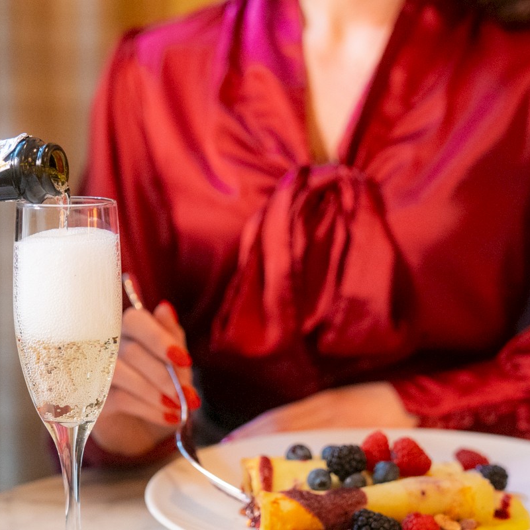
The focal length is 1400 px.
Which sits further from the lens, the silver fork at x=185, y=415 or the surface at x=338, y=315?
surface at x=338, y=315
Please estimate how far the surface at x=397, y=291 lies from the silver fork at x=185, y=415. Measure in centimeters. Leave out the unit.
24.7
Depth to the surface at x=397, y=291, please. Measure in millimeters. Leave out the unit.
1067
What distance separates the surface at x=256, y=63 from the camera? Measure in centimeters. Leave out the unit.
113.3
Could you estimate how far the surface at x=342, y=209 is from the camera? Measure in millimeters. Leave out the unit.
1061
